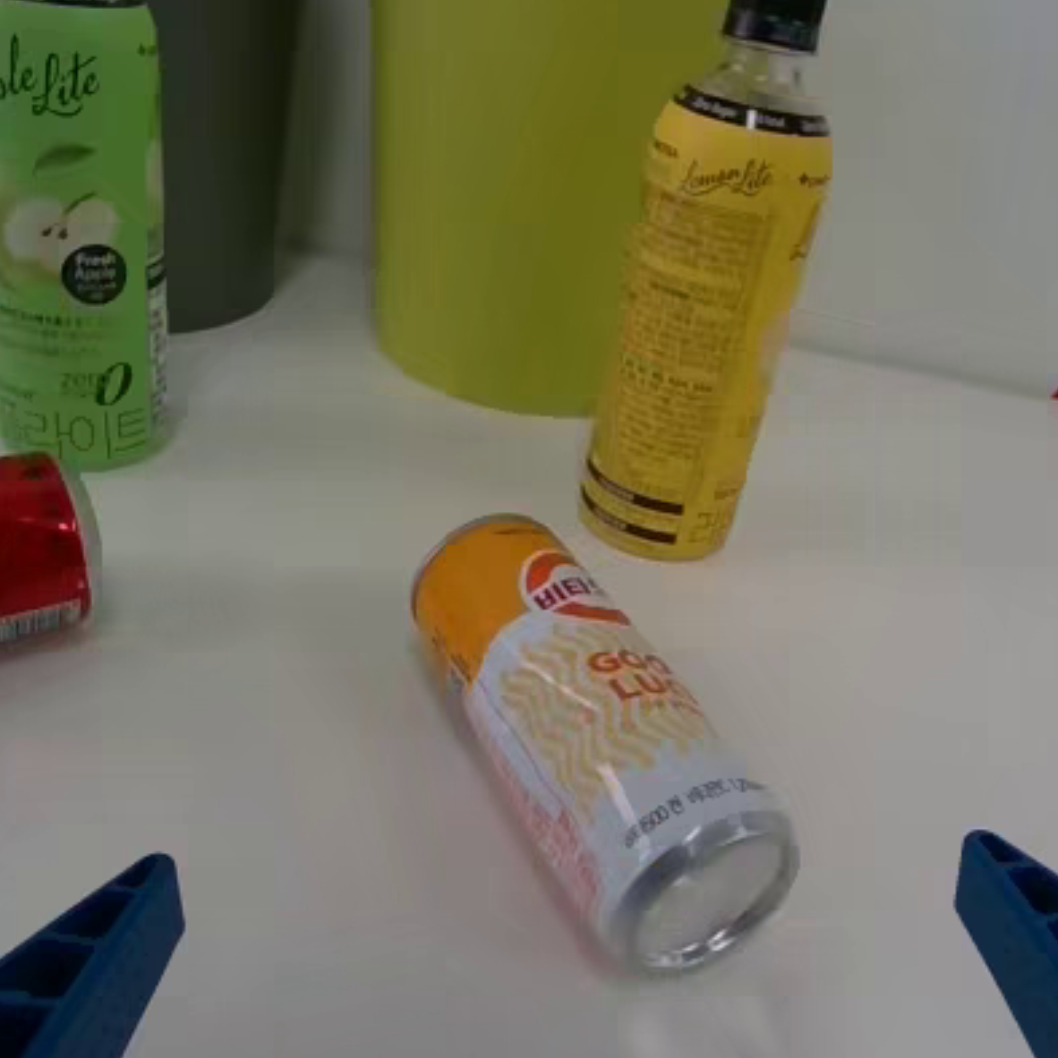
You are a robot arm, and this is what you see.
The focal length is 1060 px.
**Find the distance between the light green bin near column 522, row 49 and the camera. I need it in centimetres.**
The distance between the lens and the light green bin near column 522, row 49 is 42.1 centimetres.

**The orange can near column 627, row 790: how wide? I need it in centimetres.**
The real-world width of the orange can near column 627, row 790 is close to 5.3 centimetres.

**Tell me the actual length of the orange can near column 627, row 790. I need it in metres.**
The true length of the orange can near column 627, row 790, not its pixel size, is 0.139 metres.

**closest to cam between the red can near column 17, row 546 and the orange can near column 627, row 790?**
Of the red can near column 17, row 546 and the orange can near column 627, row 790, the lower depth value goes to the orange can.

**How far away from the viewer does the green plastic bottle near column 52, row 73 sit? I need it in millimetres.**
The distance from the camera to the green plastic bottle near column 52, row 73 is 323 millimetres.

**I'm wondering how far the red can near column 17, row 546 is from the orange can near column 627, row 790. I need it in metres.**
A straight line from the orange can near column 627, row 790 to the red can near column 17, row 546 would be 0.183 metres long.

